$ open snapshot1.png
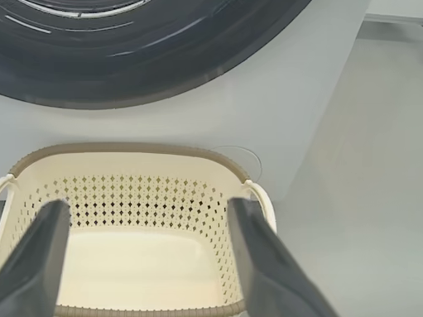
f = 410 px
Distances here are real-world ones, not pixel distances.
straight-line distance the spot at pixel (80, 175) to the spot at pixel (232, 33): 0.263 metres
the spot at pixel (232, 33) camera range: 0.378 metres
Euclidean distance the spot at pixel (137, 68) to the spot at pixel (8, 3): 0.132 metres
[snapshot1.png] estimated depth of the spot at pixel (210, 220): 0.565 metres
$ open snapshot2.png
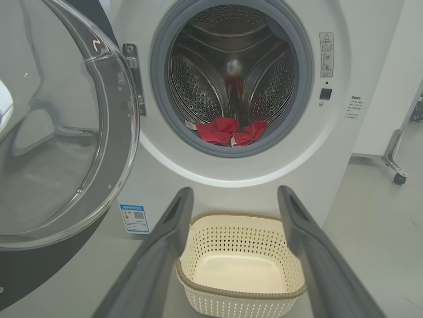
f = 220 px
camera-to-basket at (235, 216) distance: 0.575 metres
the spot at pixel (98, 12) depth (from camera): 0.347 metres
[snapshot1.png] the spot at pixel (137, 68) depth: 0.383 metres
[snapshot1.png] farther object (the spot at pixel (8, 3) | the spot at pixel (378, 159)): the spot at pixel (378, 159)
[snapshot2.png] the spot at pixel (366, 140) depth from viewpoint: 1.082 metres
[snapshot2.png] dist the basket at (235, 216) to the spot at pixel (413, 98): 1.083 metres
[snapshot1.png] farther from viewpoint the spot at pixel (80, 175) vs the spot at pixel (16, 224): the spot at pixel (80, 175)
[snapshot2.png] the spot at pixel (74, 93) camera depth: 0.309 metres
